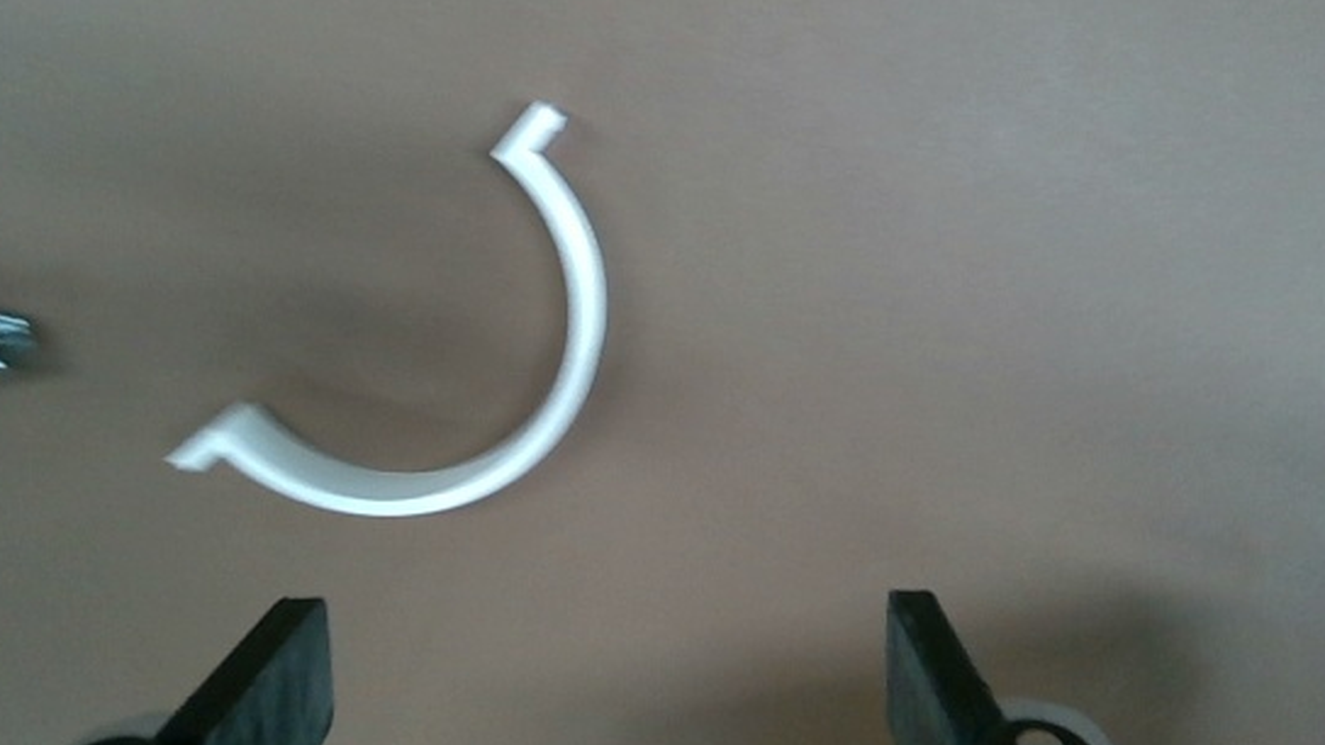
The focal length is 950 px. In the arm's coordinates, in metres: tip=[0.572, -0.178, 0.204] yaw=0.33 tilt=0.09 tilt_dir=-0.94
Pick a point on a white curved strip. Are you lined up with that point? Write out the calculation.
White curved strip: at (551, 424)
Where the gripper would land: (631, 323)
Gap right in the image ≈ -0.031 m
Gap up in the image ≈ -0.036 m
Image right, in the arm's axes = (cos(yaw), sin(yaw)) = (cos(0.33), sin(0.33)) = (0.946, 0.324)
Image up, in the arm's axes = (-sin(yaw), cos(yaw)) = (-0.324, 0.946)
Move = gap right × image right + gap up × image up = -0.031 × (0.946, 0.324) + (-0.036) × (-0.324, 0.946) = (-0.018, -0.044) m
Target = tip + move = (0.572, -0.178) + (-0.018, -0.044) = (0.554, -0.222) m
Length of the move = √((-0.018)² + (-0.044)²) = 0.048 m
Lined up (within 0.02 m)? 0.048 ≥ 0.02, so no
